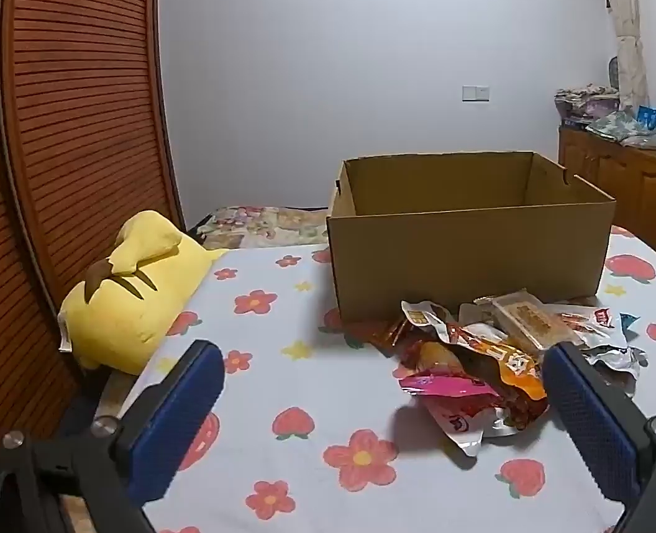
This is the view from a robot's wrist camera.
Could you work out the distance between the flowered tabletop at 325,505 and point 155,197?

1212 millimetres

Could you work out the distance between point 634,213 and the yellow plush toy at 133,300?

1988 millimetres

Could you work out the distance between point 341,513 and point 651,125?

2234 millimetres

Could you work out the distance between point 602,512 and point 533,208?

279 millimetres

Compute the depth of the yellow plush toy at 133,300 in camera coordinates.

618 millimetres

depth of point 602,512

166 millimetres

